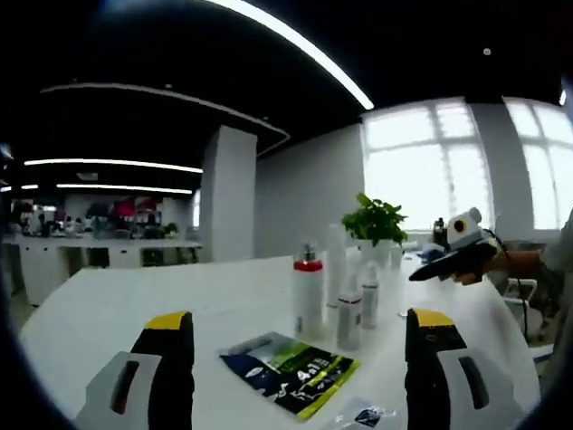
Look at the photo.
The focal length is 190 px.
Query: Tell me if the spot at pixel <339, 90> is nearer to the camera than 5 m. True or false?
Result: True.
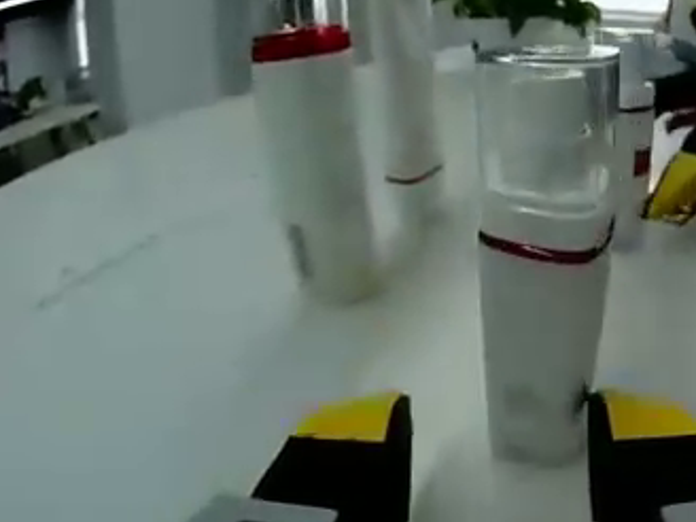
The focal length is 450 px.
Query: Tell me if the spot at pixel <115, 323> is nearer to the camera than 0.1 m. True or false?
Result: False.
